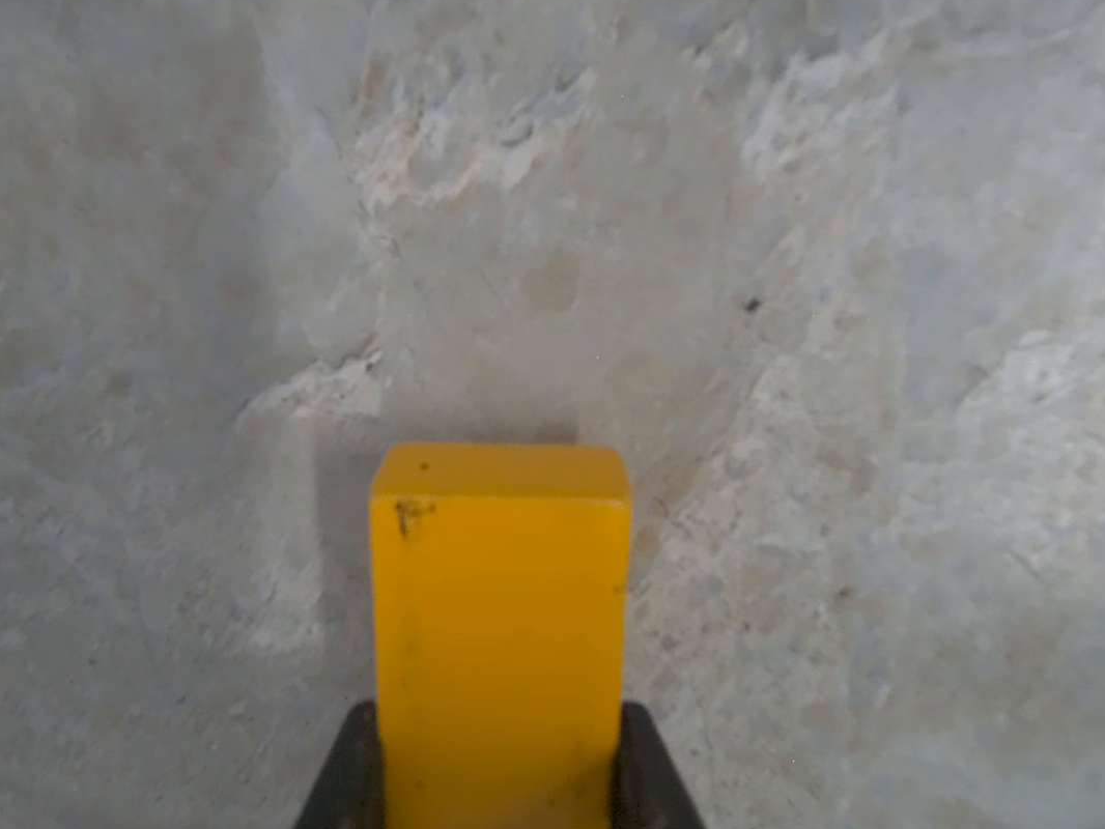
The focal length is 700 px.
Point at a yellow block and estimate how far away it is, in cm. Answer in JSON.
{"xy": [503, 526], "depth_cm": 7.8}
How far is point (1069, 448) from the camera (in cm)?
8.7
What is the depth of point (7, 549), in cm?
11.8
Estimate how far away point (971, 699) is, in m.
0.10
